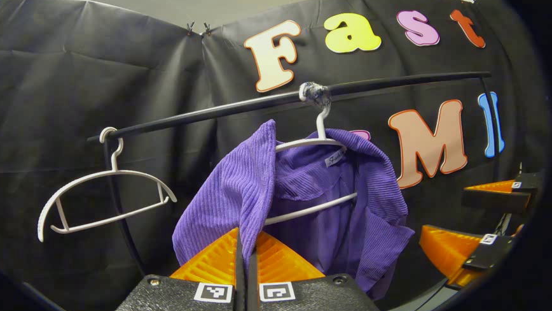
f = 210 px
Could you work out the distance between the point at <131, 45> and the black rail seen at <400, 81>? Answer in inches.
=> 32.7 in.
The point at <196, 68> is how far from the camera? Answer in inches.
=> 33.4 in.
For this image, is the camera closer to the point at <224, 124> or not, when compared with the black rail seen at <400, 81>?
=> No.
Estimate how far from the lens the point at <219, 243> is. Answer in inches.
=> 4.9 in.
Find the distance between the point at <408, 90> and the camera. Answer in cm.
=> 56.2 cm.
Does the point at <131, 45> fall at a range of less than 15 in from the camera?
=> No.
